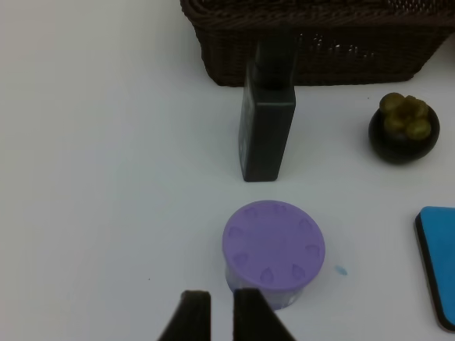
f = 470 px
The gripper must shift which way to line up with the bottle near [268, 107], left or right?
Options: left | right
right
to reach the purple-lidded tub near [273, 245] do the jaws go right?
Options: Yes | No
Yes
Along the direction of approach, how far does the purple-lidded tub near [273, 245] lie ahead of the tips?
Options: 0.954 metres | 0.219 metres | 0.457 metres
0.219 metres
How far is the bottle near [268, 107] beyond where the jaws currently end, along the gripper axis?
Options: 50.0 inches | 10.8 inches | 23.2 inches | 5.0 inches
10.8 inches
